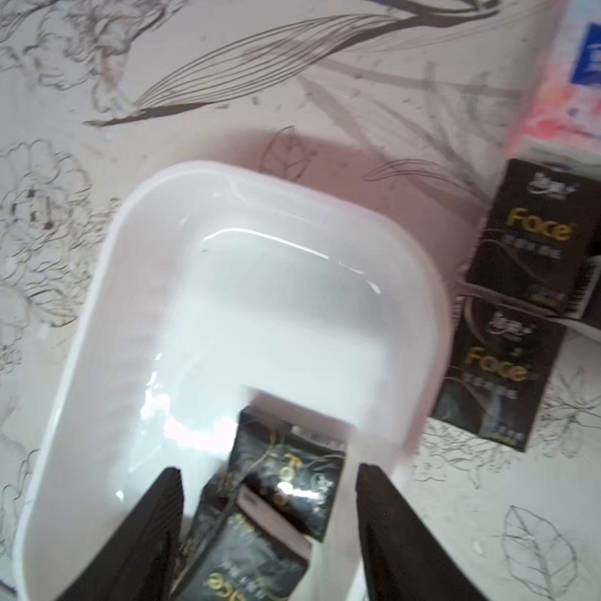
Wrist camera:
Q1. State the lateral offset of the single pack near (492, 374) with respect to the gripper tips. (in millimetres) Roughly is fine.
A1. 110 mm right, approximately.

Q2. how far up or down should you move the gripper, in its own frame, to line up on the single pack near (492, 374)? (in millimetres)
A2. It's 21 mm down in the gripper's frame.

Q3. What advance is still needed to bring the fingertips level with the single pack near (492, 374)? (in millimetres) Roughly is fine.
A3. Roughly 72 mm.

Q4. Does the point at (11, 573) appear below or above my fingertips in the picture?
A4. The point at (11, 573) appears below the fingertips in the picture.

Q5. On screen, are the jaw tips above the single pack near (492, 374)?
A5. No.

